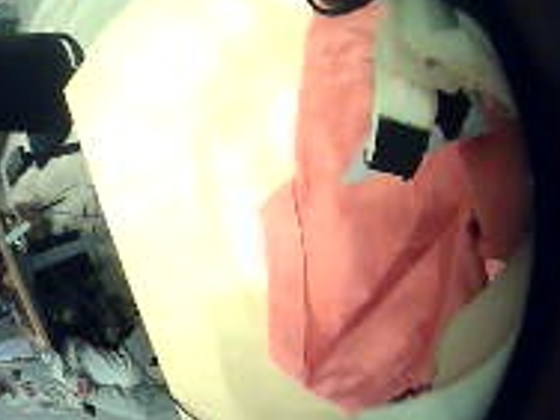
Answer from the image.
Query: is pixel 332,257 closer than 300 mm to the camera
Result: yes
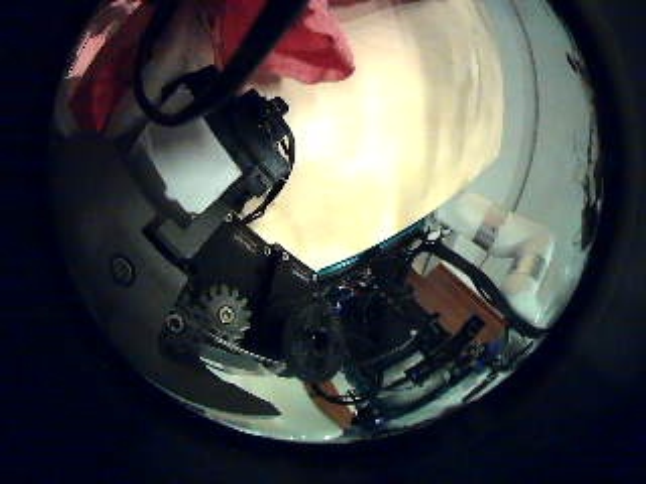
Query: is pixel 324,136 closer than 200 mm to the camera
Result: yes
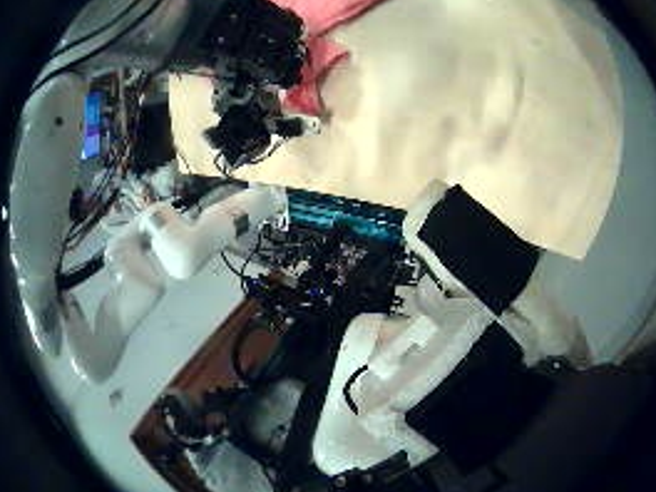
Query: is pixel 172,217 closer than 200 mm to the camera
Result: no
